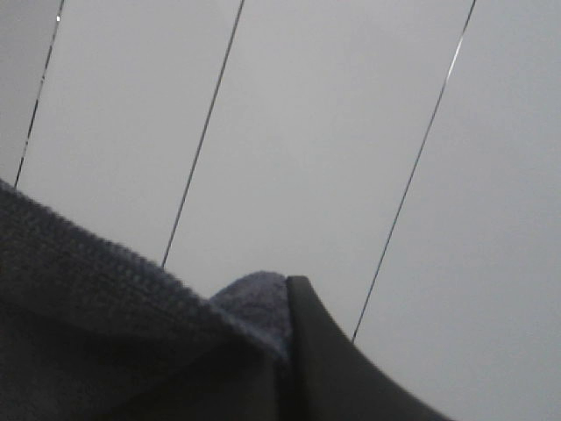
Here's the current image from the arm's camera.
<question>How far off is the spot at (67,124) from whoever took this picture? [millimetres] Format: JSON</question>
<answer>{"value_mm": 622}</answer>
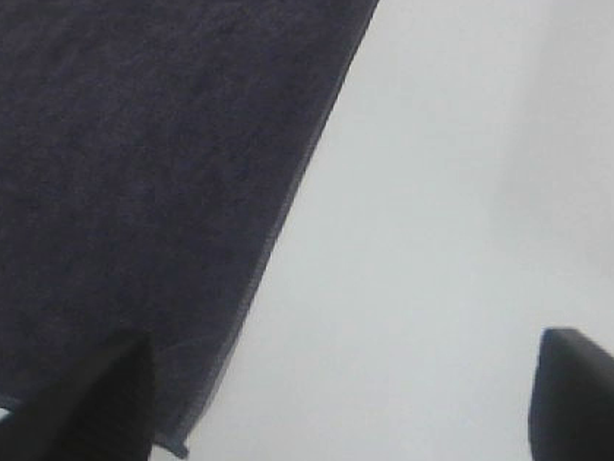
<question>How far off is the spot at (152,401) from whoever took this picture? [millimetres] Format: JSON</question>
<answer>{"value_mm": 124}</answer>
